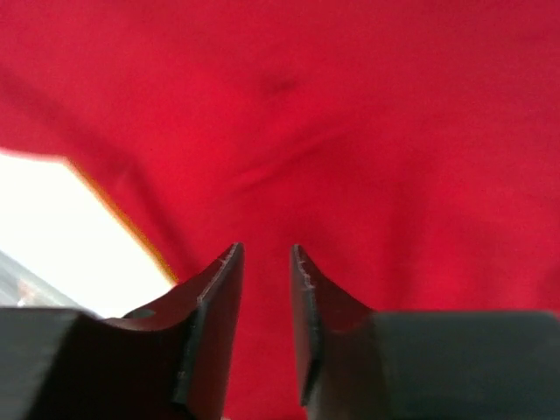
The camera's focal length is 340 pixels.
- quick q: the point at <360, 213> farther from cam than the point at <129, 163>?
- No
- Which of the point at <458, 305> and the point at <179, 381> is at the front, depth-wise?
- Going with the point at <179, 381>.
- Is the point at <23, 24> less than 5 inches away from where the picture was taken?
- No
